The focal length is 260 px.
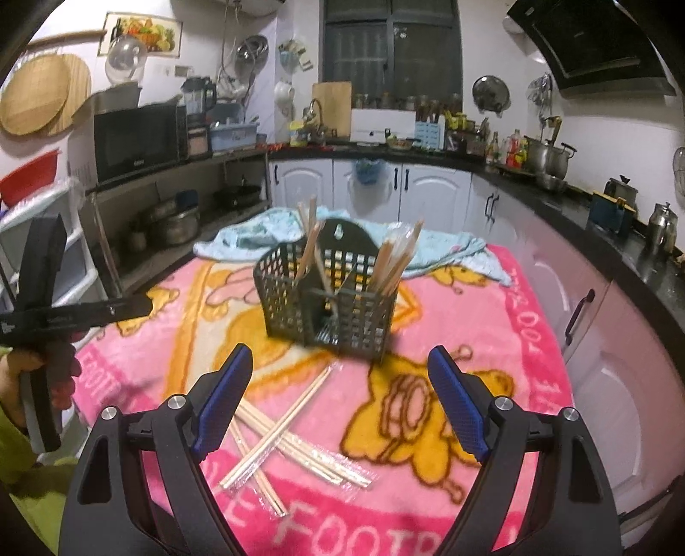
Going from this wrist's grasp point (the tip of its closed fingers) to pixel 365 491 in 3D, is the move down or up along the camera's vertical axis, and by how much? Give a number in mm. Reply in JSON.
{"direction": "down", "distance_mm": 160}

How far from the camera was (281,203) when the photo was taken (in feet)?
5.463

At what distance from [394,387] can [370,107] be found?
6.753 feet

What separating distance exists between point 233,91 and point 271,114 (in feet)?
1.330

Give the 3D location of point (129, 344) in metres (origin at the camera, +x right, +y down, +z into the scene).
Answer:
(-0.355, 0.109, 0.329)

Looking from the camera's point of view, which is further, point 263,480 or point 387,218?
point 387,218

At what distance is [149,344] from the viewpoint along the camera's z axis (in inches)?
13.26

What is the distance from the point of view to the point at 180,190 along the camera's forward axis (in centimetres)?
127.6

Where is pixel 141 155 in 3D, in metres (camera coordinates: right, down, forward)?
(-0.725, -0.459, 0.672)

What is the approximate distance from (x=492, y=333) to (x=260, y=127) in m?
1.977

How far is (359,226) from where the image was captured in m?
0.322

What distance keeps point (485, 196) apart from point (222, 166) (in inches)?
64.77

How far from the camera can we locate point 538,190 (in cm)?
64.5

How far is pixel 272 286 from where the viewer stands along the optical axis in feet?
1.055

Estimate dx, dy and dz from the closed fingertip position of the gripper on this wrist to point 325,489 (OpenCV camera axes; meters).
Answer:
(-0.015, 0.158, 0.059)

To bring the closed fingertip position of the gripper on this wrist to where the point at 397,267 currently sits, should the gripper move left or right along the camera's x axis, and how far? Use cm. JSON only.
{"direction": "right", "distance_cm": 5.2}

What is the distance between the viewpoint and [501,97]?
1293 millimetres

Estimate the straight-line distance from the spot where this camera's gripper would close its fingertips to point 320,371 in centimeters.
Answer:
20.6

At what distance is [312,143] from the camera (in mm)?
1832

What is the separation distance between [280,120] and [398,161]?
1018 mm

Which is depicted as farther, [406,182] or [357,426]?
[406,182]

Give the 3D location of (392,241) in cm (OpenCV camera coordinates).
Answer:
(4.6, -3.4, 22.3)

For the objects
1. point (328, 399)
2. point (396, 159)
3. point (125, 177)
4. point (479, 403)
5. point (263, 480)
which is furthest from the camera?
point (396, 159)

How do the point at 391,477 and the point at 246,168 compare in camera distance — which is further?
the point at 246,168

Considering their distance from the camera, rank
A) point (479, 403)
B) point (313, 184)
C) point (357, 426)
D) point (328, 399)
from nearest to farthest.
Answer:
point (479, 403) → point (357, 426) → point (328, 399) → point (313, 184)

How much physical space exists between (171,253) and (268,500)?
1.077 meters

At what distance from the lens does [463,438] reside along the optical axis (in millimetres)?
75
